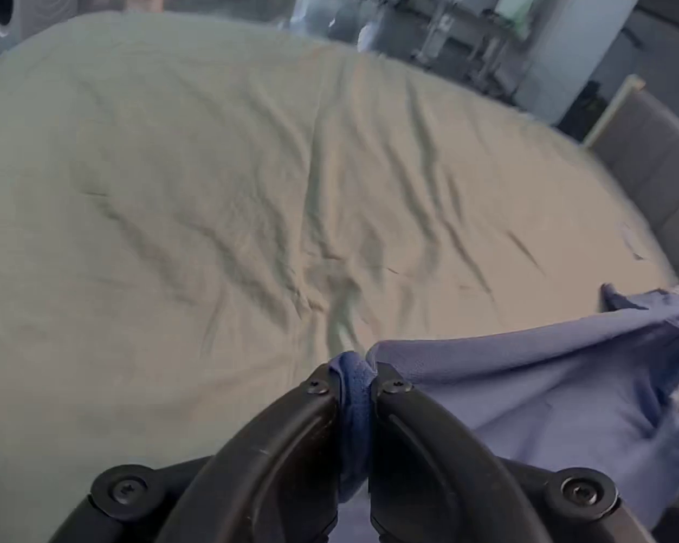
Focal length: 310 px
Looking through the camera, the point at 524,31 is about 234.4cm away.
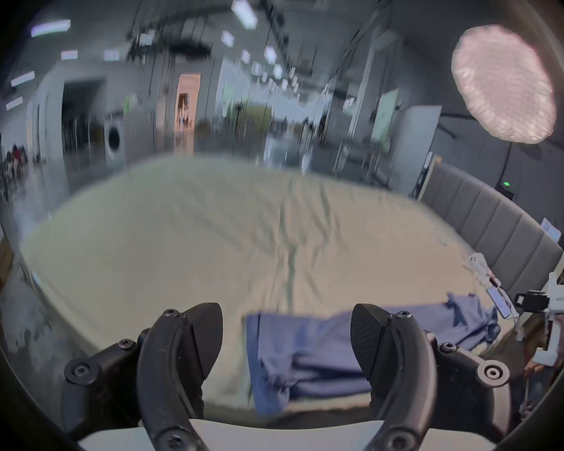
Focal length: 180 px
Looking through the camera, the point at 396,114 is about 314.4cm away.
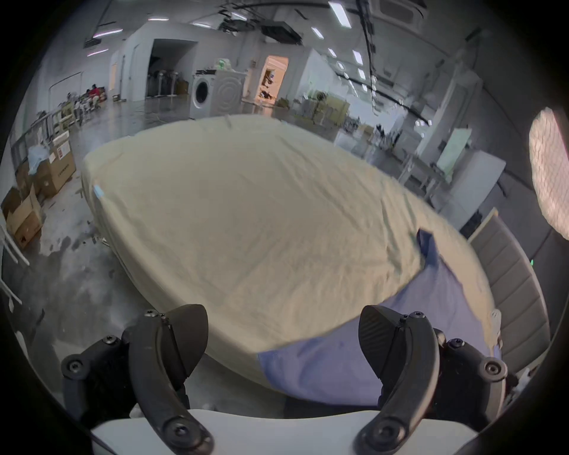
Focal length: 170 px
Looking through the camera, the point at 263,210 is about 31.2cm away.
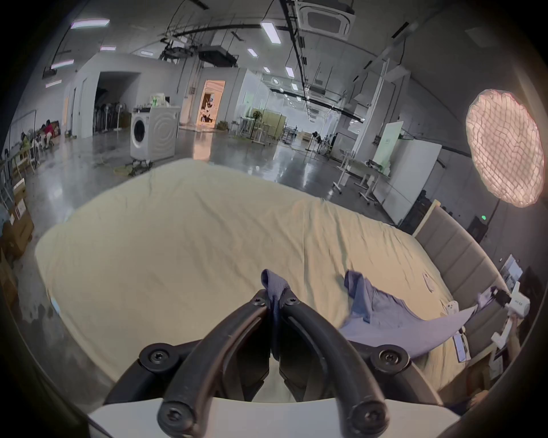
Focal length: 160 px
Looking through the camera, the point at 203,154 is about 285.3cm away.
